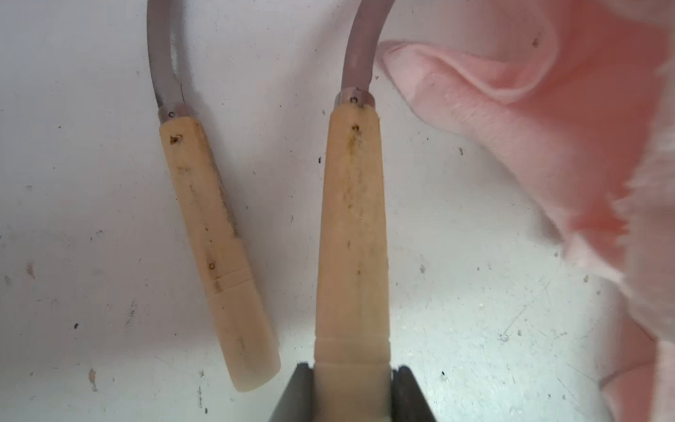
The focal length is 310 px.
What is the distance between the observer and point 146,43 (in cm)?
17.9

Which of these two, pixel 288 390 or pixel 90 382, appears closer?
pixel 288 390

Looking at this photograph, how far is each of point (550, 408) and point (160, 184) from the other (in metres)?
0.237

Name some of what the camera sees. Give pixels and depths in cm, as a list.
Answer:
- sickle (351, 220): 11.2 cm

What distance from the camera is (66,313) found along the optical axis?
0.171 metres

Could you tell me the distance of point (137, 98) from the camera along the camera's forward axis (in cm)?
17.7

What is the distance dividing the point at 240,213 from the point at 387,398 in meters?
0.114

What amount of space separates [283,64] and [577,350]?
21.7 cm

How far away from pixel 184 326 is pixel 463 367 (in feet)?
0.489

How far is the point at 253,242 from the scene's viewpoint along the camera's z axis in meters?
0.171

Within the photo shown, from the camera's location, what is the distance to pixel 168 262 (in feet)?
0.563

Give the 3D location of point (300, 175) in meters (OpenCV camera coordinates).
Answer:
(-0.019, -0.018, 0.171)

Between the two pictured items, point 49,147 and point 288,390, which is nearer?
point 288,390

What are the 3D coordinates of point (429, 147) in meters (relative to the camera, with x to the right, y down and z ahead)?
(0.051, -0.033, 0.172)

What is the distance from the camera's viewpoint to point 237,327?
14.6 cm

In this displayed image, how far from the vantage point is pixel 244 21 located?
178mm

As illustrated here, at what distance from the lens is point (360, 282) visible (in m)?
0.106
